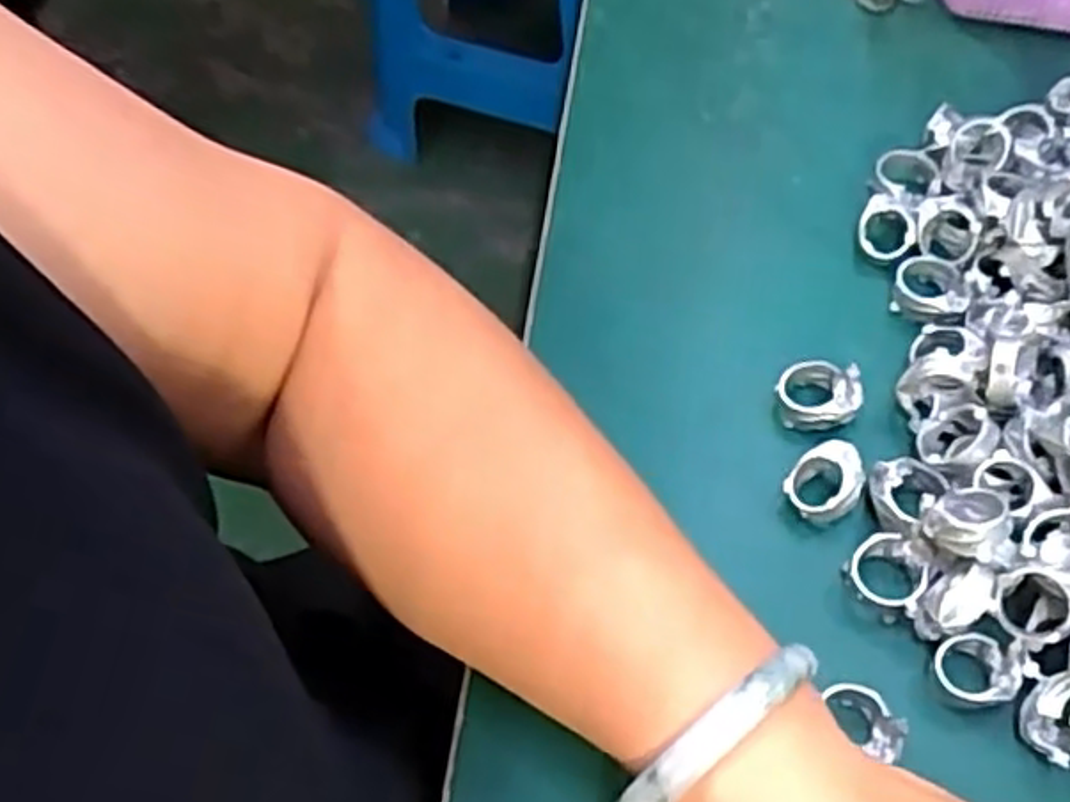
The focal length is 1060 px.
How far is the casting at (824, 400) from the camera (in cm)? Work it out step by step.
Edges: (774, 396), (863, 396)
True size ≈ 3.2 cm
Apparent size = 863 - 774 = 89 px
Depth = focal length · true size / apparent size = 1060 · 3.2 / 89 = 38.1 cm
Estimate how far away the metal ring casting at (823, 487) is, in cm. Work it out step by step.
Edges: (823, 441), (823, 524)
True size ≈ 2.8 cm
Apparent size = 524 - 441 = 83 px
Depth = focal length · true size / apparent size = 1060 · 2.8 / 83 = 35.8 cm
